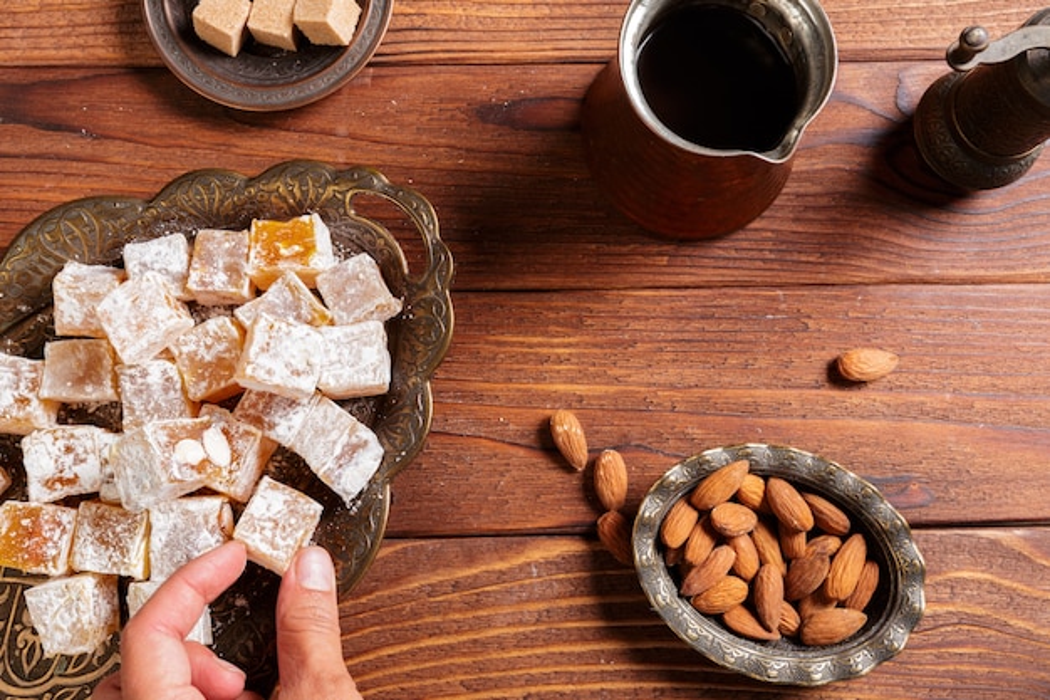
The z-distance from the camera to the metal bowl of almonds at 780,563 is 52.6 cm.
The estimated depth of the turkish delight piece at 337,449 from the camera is 49.6 cm.
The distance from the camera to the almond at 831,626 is 51.2 cm.
